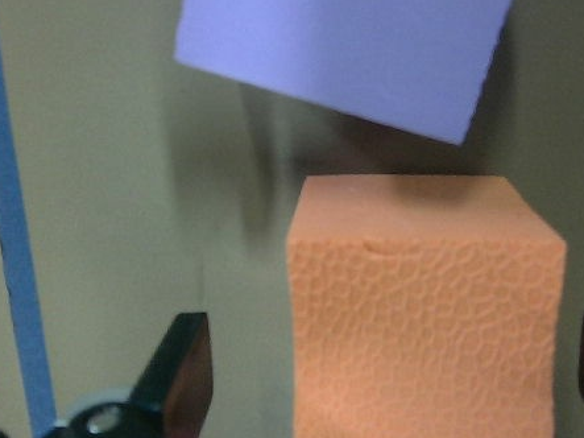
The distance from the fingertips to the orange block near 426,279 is 33 millimetres.
